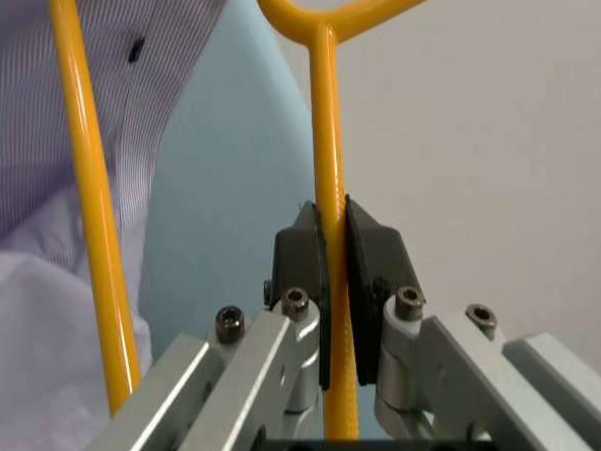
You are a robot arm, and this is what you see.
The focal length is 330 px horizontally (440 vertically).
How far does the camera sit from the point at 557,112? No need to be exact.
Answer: About 0.52 meters.
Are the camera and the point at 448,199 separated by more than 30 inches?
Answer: No.
